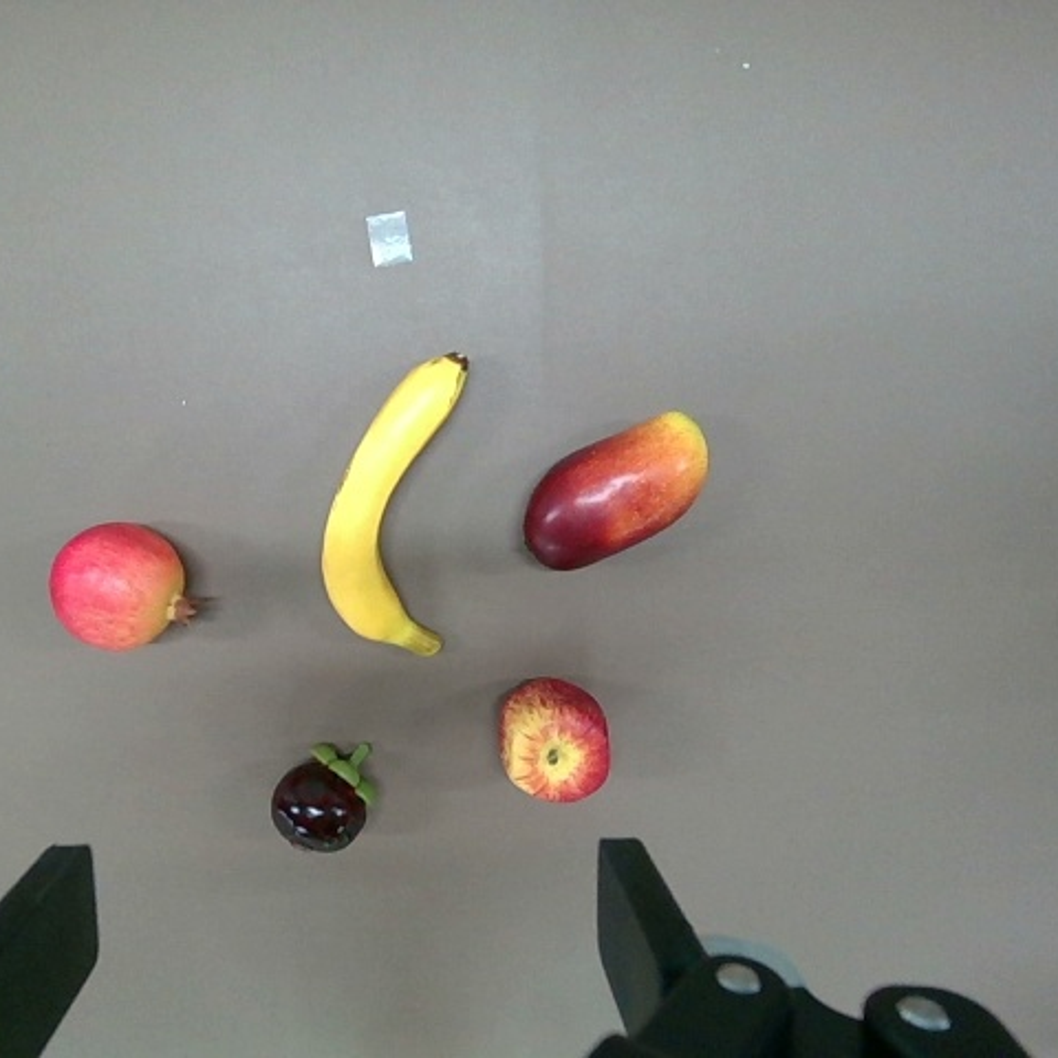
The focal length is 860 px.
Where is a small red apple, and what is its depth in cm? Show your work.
Pixel: (554, 732)
Edge pixels: (554, 677), (554, 801)
Size in the image = 801 - 677 = 124 px
Physical size ≈ 7.5 cm
Depth = focal length × physical size / size in the image = 860 × 7.5 / 124 = 52.0 cm
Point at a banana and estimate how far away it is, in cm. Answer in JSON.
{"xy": [362, 594], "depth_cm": 52.7}
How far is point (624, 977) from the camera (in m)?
0.128
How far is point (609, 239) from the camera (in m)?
0.510
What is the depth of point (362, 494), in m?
0.513
